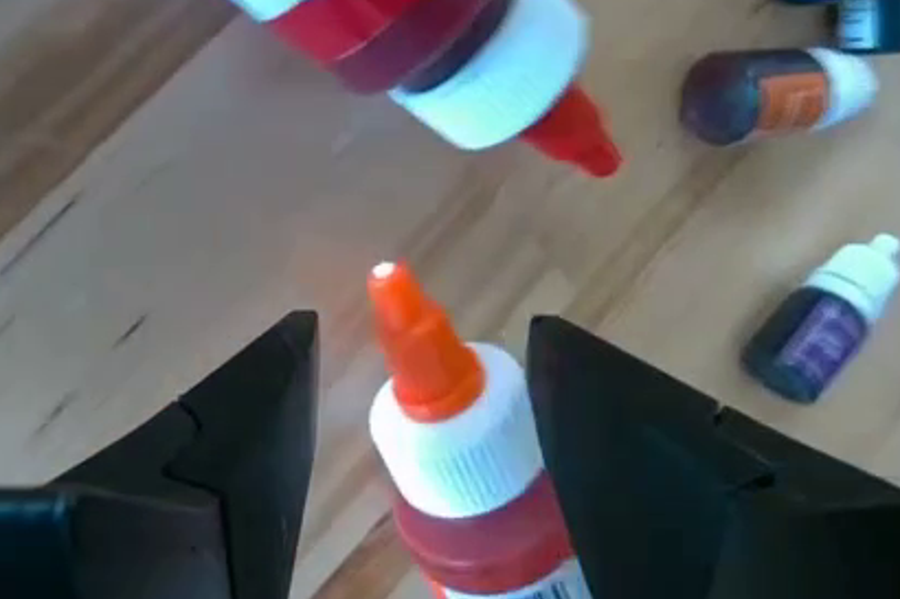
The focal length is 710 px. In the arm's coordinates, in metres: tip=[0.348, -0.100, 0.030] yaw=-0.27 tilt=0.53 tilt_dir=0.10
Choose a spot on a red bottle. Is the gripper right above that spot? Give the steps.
Red bottle: at (481, 525)
Where the gripper would land: (437, 350)
Gap right in the picture ≈ 0.000 m
Gap up in the picture ≈ -0.023 m
Picture right, in the arm's axes = (cos(yaw), sin(yaw)) = (cos(-0.27), sin(-0.27)) = (0.964, -0.267)
Picture up, in the arm's axes = (-sin(yaw), cos(yaw)) = (0.267, 0.964)
Move = gap right × picture right + gap up × picture up = 0.000 × (0.964, -0.267) + (-0.023) × (0.267, 0.964) = (-0.006, -0.022) m
New position = tip + move = (0.348, -0.100) + (-0.006, -0.022) = (0.342, -0.122) m
Distance to move = √((-0.006)² + (-0.022)²) = 0.023 m
Lined up (within 0.02 m)? 0.023 ≥ 0.02, so no
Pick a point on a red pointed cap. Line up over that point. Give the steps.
Red pointed cap: at (569, 134)
Where the gripper would land: (437, 350)
Gap right in the picture ≈ 0.023 m
Gap up in the picture ≈ 0.033 m
Picture right, in the arm's axes = (cos(yaw), sin(yaw)) = (cos(-0.27), sin(-0.27)) = (0.964, -0.267)
Picture up, in the arm's axes = (-sin(yaw), cos(yaw)) = (0.267, 0.964)
Move = gap right × picture right + gap up × picture up = 0.023 × (0.964, -0.267) + 0.033 × (0.267, 0.964) = (0.031, 0.026) m
New position = tip + move = (0.348, -0.100) + (0.031, 0.026) = (0.379, -0.074) m
Distance to move = √(0.031² + 0.026²) = 0.040 m
Lined up already (within 0.02 m)? 0.040 ≥ 0.02, so no
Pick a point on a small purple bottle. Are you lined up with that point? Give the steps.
Small purple bottle: at (808, 341)
Where the gripper would land: (437, 350)
Gap right in the picture ≈ 0.105 m
Gap up in the picture ≈ -0.017 m
Picture right, in the arm's axes = (cos(yaw), sin(yaw)) = (cos(-0.27), sin(-0.27)) = (0.964, -0.267)
Picture up, in the arm's axes = (-sin(yaw), cos(yaw)) = (0.267, 0.964)
Move = gap right × picture right + gap up × picture up = 0.105 × (0.964, -0.267) + (-0.017) × (0.267, 0.964) = (0.097, -0.044) m
New position = tip + move = (0.348, -0.100) + (0.097, -0.044) = (0.445, -0.144) m
Distance to move = √(0.097² + (-0.044)²) = 0.107 m
Lined up (within 0.02 m)? 0.107 ≥ 0.02, so no
